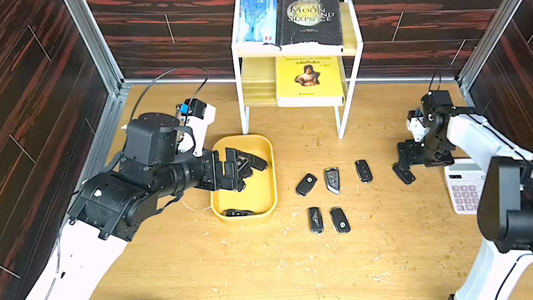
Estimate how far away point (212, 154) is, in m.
0.574
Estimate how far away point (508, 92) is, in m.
1.037
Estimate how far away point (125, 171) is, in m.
0.497
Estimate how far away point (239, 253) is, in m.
0.876
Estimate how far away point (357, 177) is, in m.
1.004
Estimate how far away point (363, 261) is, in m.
0.865
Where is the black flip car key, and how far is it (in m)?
(305, 185), 0.981 m
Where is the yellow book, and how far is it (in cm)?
(302, 80), 96.7 cm
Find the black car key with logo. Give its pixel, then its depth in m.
(340, 220), 0.914 m
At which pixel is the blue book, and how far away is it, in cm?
(261, 28), 86.4 cm
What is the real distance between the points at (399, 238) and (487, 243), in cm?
35.5
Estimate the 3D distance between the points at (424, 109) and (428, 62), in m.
0.445
